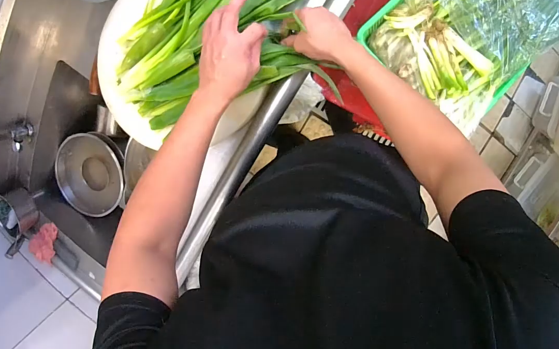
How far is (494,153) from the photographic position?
129.2cm

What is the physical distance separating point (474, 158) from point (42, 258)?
3.812 ft

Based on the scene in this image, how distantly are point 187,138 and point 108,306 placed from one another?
0.238m

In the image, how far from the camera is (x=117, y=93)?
55.7 centimetres

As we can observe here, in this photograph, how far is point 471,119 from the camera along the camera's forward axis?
2.109 ft

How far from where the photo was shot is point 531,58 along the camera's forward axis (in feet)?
1.828

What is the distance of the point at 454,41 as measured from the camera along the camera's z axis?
633 millimetres

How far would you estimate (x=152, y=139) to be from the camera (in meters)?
0.587

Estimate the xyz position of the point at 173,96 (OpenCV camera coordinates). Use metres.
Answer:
(-0.185, -0.134, 0.523)

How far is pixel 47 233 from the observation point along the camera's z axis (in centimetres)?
84.6

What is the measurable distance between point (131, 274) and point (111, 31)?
1.584 ft

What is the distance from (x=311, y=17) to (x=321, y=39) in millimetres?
44

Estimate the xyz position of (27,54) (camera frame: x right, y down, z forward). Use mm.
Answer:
(-672, -304, 608)

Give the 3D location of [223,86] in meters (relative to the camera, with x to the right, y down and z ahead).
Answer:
(-0.078, -0.122, 0.427)

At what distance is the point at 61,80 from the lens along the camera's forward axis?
832 mm

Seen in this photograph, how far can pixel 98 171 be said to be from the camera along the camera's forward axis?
3.166ft
